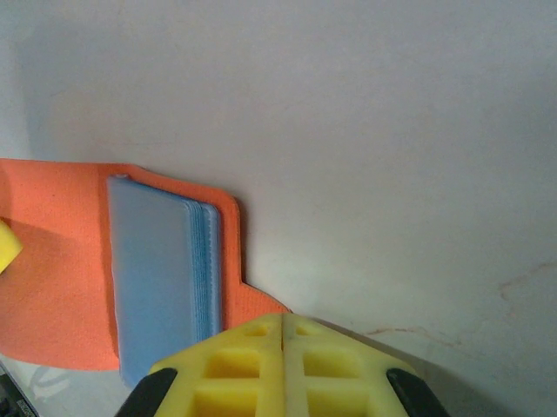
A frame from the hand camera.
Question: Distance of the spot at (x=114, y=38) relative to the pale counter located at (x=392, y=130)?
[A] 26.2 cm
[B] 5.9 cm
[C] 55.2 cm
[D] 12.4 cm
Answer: D

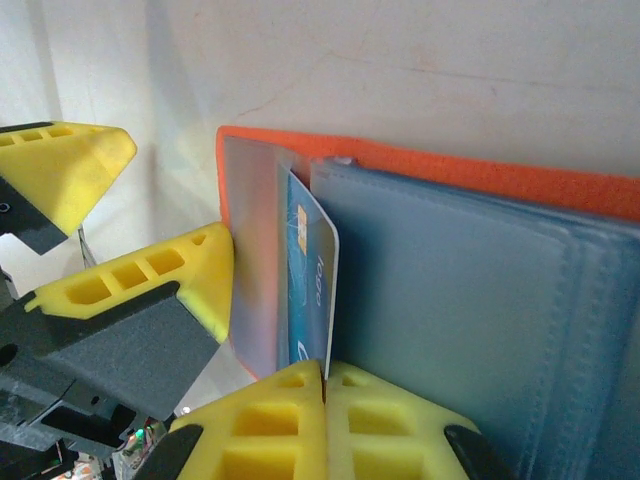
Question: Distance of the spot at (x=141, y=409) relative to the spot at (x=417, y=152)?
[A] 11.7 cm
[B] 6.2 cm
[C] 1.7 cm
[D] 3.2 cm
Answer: A

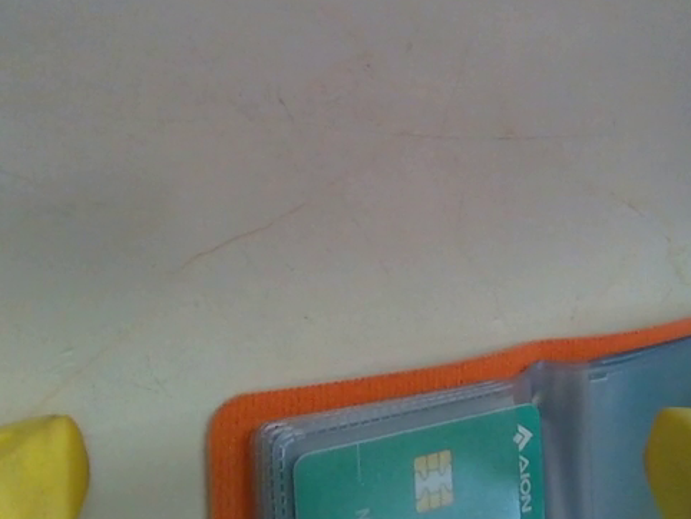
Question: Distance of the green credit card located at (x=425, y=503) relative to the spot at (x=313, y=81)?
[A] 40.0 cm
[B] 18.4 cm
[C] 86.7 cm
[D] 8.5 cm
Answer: D

